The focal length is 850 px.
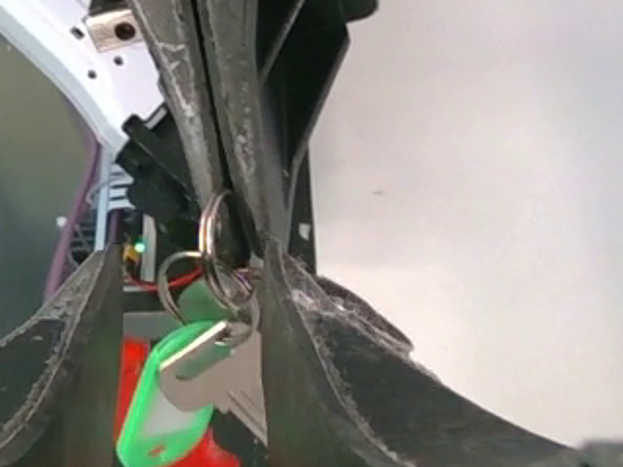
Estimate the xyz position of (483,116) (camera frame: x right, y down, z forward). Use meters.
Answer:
(0.130, -0.091, 0.668)

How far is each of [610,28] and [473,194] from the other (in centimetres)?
19.5

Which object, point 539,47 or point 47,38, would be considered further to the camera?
point 539,47

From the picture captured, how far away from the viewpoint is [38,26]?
475mm

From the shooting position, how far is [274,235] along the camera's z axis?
0.537 feet

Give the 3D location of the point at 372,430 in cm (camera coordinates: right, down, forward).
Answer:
(0.5, 1.7, 7.8)

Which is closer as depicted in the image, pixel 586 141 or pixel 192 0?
pixel 192 0

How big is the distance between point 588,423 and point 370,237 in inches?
7.25

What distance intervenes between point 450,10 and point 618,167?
0.19 m

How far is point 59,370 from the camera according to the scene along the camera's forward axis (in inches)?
3.54

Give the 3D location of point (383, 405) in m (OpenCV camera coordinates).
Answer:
(0.007, 0.017, 0.085)

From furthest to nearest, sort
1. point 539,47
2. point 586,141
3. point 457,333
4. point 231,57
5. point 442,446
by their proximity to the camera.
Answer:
point 539,47 > point 586,141 > point 457,333 > point 231,57 > point 442,446

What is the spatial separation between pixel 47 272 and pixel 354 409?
1.857 ft

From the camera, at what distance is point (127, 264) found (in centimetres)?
61.5

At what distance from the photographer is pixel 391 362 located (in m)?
0.10

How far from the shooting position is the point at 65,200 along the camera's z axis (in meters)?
0.65

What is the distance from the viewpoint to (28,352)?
0.310ft

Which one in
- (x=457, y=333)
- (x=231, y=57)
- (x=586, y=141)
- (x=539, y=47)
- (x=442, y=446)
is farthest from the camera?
(x=539, y=47)

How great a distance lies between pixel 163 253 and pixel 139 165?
12.2cm

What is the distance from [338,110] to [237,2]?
20.59 inches

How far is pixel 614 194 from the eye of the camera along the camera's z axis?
2.057ft

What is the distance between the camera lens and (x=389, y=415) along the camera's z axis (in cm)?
8.3
